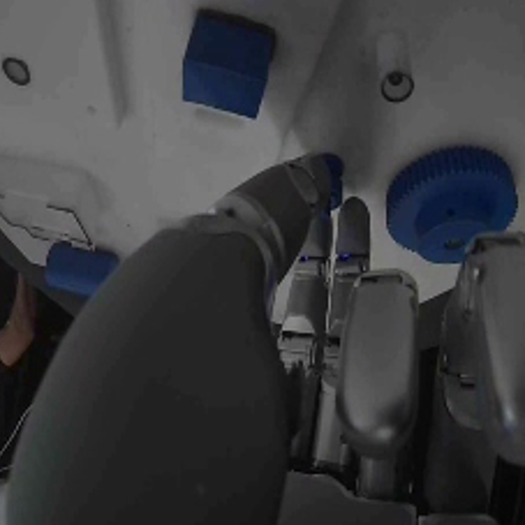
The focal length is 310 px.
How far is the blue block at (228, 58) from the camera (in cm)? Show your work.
Actual size ≈ 2.1 cm
Edges: (216, 107), (238, 19)
Size in the image = √((238 - 216)² + (107 - 19)²) = 91 px
Depth = focal length · actual size / size in the image = 310 · 2.1 / 91 = 7.2 cm
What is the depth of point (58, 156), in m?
0.146
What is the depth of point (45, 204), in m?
0.152
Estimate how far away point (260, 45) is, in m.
0.073
